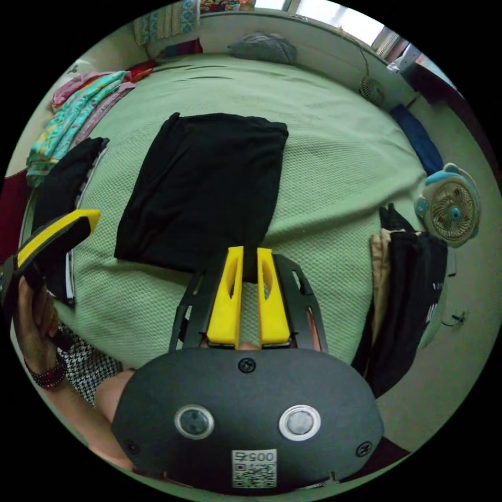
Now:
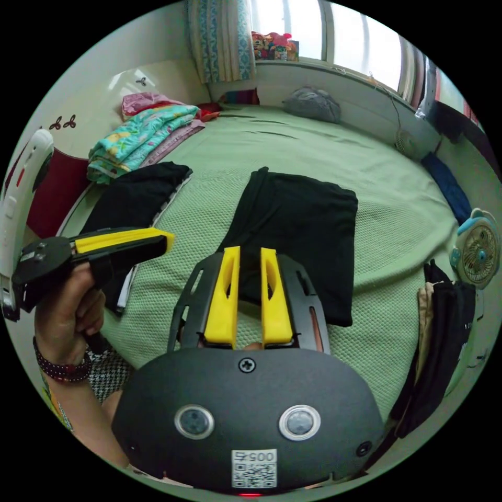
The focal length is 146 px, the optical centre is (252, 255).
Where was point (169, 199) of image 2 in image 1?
[87, 177]
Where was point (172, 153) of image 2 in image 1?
[98, 125]
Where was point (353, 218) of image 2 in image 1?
[279, 152]
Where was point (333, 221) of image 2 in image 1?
[250, 159]
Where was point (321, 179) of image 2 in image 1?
[245, 114]
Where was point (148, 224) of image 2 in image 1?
[71, 210]
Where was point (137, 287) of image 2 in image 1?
[77, 275]
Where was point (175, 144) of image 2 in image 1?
[101, 115]
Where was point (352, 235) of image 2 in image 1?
[276, 171]
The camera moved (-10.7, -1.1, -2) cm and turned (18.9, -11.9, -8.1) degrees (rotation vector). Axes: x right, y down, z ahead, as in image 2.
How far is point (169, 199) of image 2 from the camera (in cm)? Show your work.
Match in image 1: (87, 177)
Lens distortion: too large to triangulate
Depth ≈ 33.6 cm
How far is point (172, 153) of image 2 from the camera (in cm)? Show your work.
Match in image 1: (98, 125)
Lens distortion: too large to triangulate
Depth ≈ 52.3 cm
